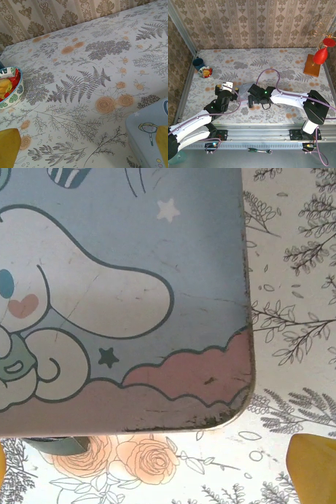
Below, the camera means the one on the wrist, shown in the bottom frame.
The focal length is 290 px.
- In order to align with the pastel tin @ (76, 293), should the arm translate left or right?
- left
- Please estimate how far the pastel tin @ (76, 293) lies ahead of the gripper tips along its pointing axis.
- 7 mm
